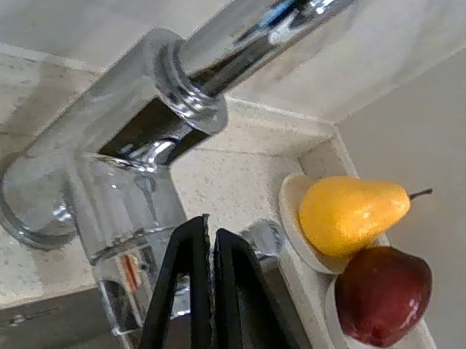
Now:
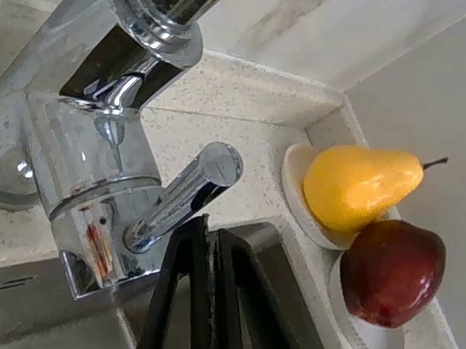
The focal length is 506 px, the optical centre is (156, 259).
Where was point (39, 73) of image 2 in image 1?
[82, 135]
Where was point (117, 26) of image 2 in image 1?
[157, 99]
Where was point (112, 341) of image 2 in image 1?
out of view
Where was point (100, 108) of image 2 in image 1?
[135, 166]
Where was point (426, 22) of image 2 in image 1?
[411, 64]
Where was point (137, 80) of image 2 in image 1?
[171, 144]
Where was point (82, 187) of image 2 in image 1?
[122, 237]
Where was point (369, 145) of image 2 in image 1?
[359, 175]
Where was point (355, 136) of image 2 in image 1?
[345, 166]
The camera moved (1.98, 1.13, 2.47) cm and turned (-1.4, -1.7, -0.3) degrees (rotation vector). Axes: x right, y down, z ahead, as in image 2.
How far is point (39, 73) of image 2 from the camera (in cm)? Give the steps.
Match in image 1: (82, 135)
Lens distortion: small
Without the rotation = (82, 135) rotated by (1.4, 1.7, 0.3) degrees = (98, 122)
Disparity in x = 98 − 39 = 59 px
Pixels from centre = 98 − 156 = -58 px
Depth = (focal length × move right − pixels from centre × move ahead) / disparity = (506 × 1.98 − (-58) × 2.47) / 59 = (1001.88 − (-143.26)) / 59 = 1145.14 / 59 = 19.4 cm
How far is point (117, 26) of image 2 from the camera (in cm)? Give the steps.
Match in image 1: (157, 99)
Lens distortion: small
Without the rotation = (157, 99) rotated by (1.4, 1.7, 0.3) degrees = (173, 85)
Disparity in y = 85 − 26 = 59 px
Pixels from centre = 85 − 259 = -174 px
Depth = (focal length × move down − pixels from centre × move ahead) / disparity = (506 × 1.13 − (-174) × 2.47) / 59 = (571.78 − (-429.78)) / 59 = 1001.56 / 59 = 17.0 cm
